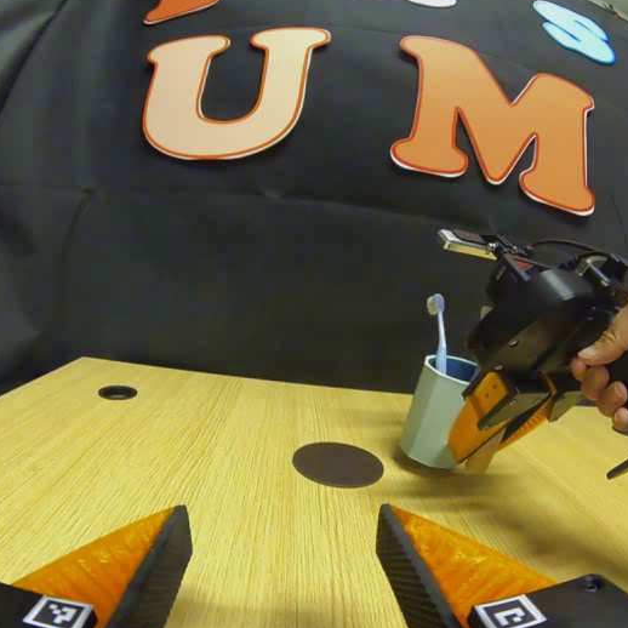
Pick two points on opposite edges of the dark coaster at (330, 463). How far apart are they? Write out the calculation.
Real size ~ 9.8 cm
Edge pixels: (292, 460), (383, 470)
Size in the image = sqrt((383 - 292)**2 + (470 - 460)**2) = 92 px
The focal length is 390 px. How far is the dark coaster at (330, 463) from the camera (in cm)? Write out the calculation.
Distance = focal length * real size / size in the image = 390 * 9.8 / 92 = 41.5 cm
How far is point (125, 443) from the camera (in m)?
0.38
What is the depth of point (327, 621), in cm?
18.4
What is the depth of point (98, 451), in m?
0.35
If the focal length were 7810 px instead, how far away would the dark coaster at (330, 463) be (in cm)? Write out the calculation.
Distance = focal length * real size / size in the image = 7810 * 9.8 / 92 = 831.9 cm
